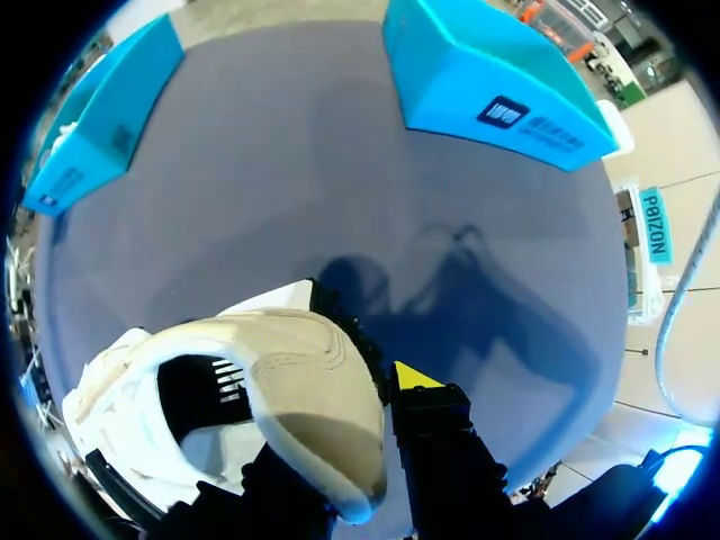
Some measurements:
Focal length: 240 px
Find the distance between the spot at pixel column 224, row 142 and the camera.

20.6 cm

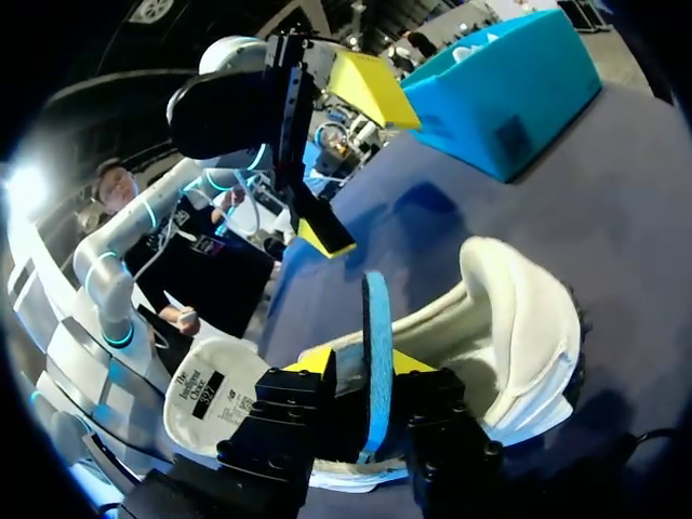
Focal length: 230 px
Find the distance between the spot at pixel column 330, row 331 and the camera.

33.2 cm

